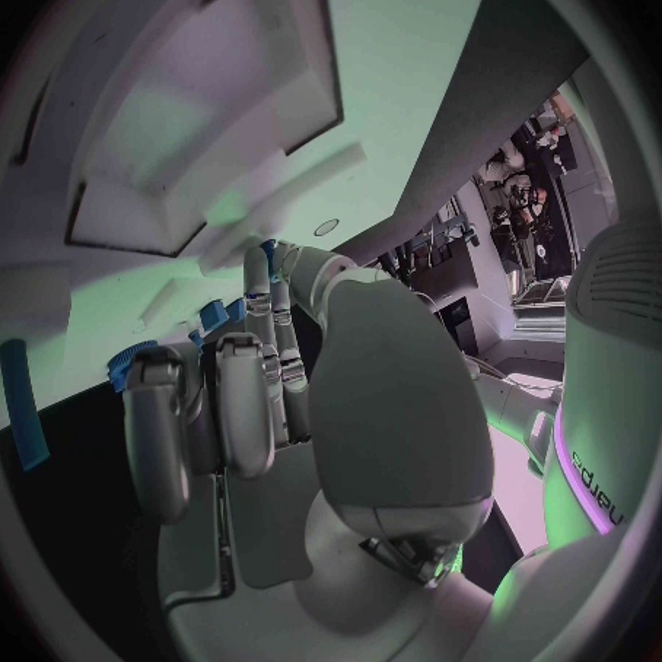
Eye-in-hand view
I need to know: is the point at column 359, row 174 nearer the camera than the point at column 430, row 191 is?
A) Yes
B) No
A)
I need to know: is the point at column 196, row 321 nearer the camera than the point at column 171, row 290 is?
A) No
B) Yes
A)
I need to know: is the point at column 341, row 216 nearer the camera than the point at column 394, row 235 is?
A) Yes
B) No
A)
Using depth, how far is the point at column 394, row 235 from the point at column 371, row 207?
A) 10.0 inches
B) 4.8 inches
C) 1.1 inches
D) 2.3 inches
A)
